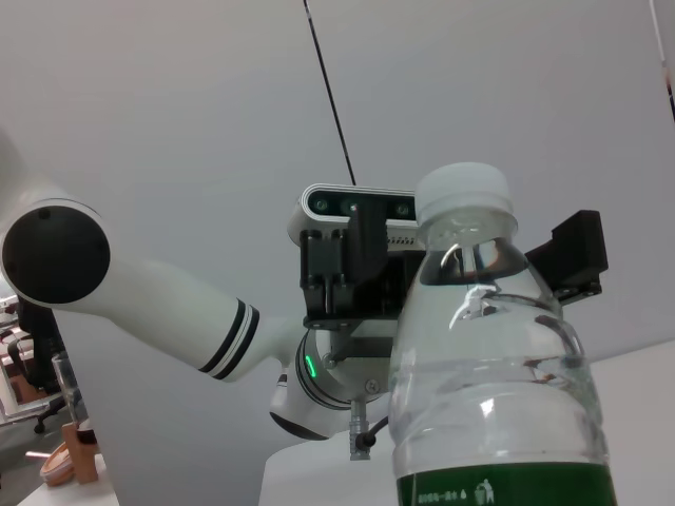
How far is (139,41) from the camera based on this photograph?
2.479 ft

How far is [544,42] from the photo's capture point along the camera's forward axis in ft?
2.544

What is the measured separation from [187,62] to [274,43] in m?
0.106

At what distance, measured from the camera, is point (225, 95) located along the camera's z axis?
76.7 cm

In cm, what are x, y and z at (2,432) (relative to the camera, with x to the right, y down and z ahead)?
(-181.9, 95.0, 342.9)

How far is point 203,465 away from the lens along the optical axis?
80.6 centimetres

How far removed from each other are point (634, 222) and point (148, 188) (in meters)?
0.599

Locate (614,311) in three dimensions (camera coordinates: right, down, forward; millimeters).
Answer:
(340, 72, 812)

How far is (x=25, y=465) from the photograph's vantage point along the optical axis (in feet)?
9.062

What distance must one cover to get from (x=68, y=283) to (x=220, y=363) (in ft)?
0.358

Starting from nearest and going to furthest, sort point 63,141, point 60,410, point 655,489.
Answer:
1. point 655,489
2. point 63,141
3. point 60,410

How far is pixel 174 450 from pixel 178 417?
42 millimetres

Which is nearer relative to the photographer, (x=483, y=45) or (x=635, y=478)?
(x=635, y=478)

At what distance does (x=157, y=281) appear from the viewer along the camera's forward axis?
401mm

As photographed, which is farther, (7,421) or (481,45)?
(7,421)

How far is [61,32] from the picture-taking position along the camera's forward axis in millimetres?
747

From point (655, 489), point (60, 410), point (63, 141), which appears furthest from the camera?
point (60, 410)

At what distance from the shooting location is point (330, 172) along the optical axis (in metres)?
0.781

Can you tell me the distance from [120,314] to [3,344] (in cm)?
340.6

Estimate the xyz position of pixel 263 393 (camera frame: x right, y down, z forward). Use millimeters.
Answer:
(-102, 174, 800)

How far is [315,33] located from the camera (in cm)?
76.4

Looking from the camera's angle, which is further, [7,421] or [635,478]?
[7,421]

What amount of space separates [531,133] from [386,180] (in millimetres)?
186
